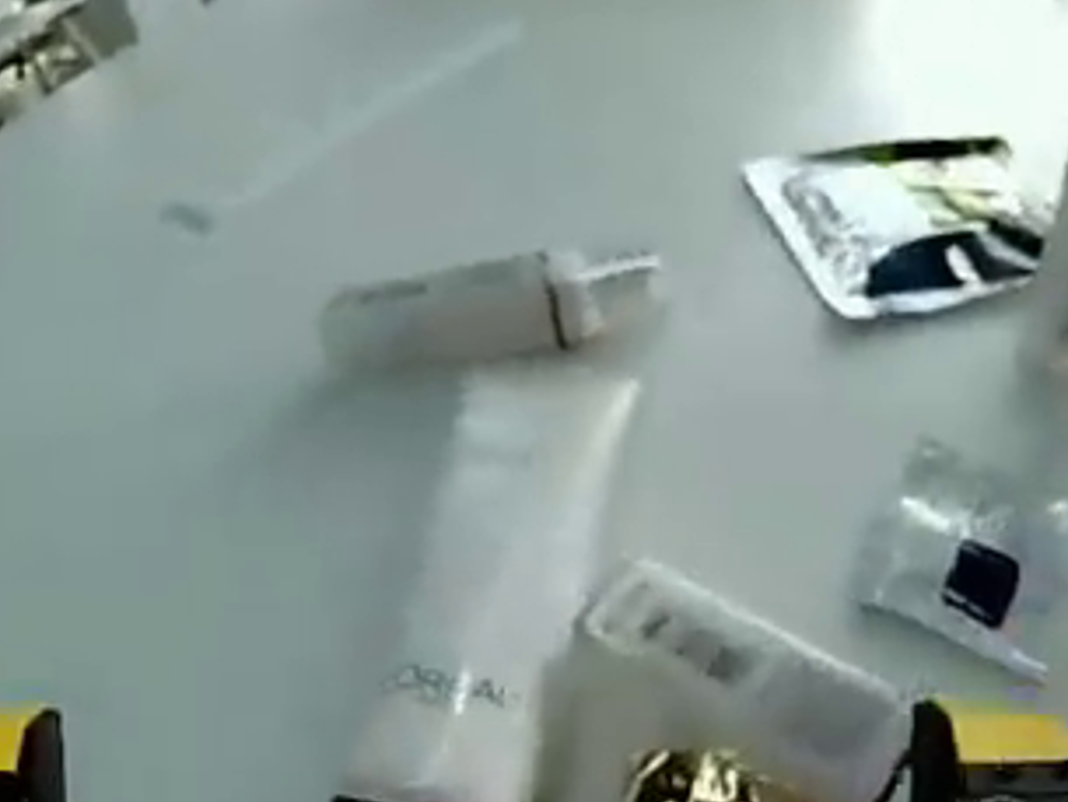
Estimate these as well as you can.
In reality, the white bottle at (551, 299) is 3.2 cm wide.
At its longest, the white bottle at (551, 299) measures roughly 11.8 cm.
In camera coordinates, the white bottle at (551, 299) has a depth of 24.9 cm.
